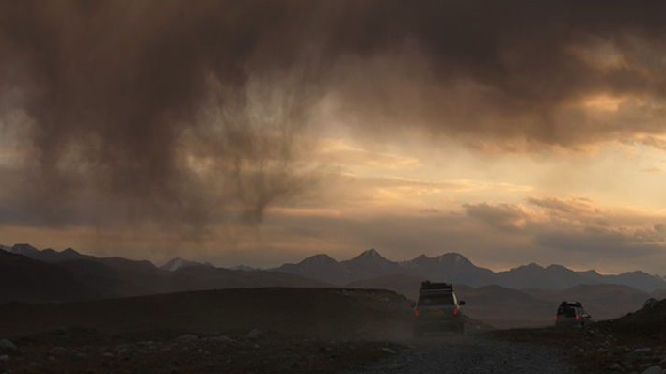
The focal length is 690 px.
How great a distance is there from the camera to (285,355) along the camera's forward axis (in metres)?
27.8

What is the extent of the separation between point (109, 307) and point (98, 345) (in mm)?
39387

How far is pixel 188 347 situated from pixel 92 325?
1499 inches

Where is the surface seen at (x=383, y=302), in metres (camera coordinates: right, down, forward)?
(5.50, 12.62, 75.32)

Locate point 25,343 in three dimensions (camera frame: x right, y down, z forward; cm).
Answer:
(-1698, 867, 3784)

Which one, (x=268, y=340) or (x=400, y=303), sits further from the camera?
(x=400, y=303)

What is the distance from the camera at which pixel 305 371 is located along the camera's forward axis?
2320 cm

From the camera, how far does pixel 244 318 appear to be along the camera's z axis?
2597 inches

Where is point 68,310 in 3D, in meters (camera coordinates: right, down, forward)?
(-28.99, 13.56, 74.98)

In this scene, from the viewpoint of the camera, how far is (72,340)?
4366cm

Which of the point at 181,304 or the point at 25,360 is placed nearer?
the point at 25,360

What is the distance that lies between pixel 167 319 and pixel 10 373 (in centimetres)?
4624

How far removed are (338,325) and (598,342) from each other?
29496 mm

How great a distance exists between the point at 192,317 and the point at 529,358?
1862 inches

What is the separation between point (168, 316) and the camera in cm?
6913

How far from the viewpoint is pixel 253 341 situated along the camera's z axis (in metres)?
36.9

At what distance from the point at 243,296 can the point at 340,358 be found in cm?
5249

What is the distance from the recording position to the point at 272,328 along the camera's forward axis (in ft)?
195

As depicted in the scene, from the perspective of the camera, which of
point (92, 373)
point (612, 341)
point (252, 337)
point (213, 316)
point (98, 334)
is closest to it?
point (92, 373)

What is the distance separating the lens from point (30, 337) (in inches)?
1580

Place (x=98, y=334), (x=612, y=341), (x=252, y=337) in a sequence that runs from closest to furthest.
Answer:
(x=612, y=341) < (x=252, y=337) < (x=98, y=334)

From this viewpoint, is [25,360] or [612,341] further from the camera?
[612,341]

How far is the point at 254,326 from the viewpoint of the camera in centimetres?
5955
